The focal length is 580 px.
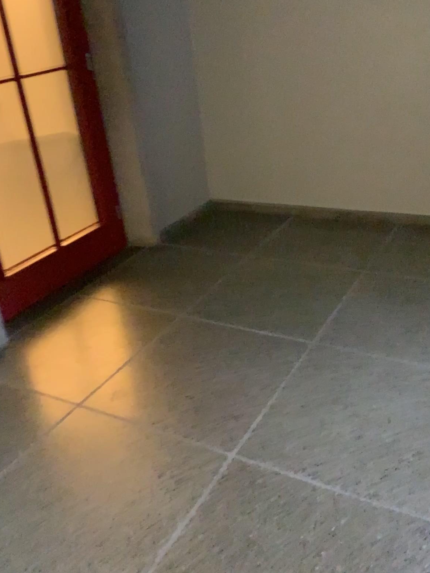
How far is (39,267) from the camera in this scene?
310 centimetres

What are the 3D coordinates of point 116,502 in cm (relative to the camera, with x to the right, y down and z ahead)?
(-30, 65, 179)

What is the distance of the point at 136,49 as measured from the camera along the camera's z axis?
3289 mm

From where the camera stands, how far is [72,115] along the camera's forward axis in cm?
312

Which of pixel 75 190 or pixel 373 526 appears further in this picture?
pixel 75 190

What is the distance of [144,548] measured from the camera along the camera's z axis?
5.37 ft

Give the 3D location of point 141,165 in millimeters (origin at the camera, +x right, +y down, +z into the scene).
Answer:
(-430, -714, 3411)

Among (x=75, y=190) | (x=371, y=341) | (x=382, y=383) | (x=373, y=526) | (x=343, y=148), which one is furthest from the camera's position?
(x=343, y=148)

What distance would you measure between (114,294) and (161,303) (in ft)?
0.96

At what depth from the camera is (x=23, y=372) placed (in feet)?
8.16

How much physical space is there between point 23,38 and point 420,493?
256cm

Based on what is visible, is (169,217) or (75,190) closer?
(75,190)

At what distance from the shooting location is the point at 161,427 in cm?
208

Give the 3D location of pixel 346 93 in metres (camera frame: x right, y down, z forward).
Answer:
(0.76, -1.12, 3.33)

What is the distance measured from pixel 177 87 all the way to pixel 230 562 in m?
2.96

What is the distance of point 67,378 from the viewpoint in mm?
2415

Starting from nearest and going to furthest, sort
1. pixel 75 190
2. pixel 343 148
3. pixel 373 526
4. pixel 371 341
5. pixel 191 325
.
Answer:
pixel 373 526, pixel 371 341, pixel 191 325, pixel 75 190, pixel 343 148

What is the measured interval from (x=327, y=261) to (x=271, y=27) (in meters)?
1.43

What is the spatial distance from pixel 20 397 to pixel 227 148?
2.24m

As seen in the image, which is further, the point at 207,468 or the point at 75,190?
the point at 75,190

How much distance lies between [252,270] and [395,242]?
844mm

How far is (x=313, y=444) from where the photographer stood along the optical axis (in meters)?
1.94

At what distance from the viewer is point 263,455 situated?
1.91 metres
